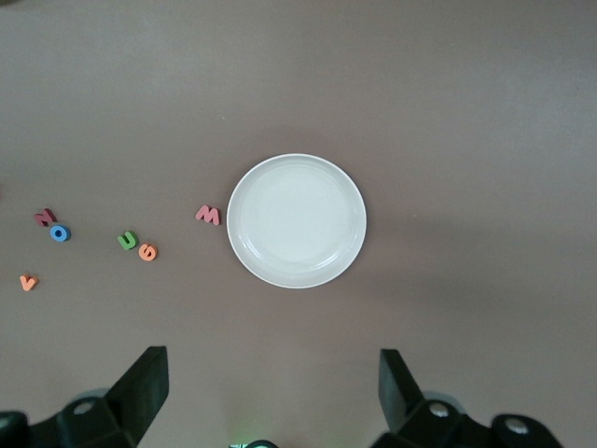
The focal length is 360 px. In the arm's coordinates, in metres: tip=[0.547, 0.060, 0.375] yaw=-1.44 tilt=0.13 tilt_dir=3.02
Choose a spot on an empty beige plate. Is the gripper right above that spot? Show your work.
Empty beige plate: pixel (298, 220)
Spot straight below the gripper: (299, 204)
Gap right in the picture ≈ -0.001 m
Gap up in the picture ≈ -0.024 m
Picture right, in the arm's axes = (cos(yaw), sin(yaw)) = (cos(-1.44), sin(-1.44)) = (0.130, -0.991)
Picture up, in the arm's axes = (-sin(yaw), cos(yaw)) = (0.991, 0.130)
Move = gap right × picture right + gap up × picture up = -0.001 × (0.130, -0.991) + (-0.024) × (0.991, 0.130) = (-0.024, -0.002) m
Target = tip + move = (0.547, 0.060) + (-0.024, -0.002) = (0.523, 0.058) m
Length of the move = √((-0.024)² + (-0.002)²) = 0.024 m
Lined up (within 0.02 m)? 0.024 ≥ 0.02, so no
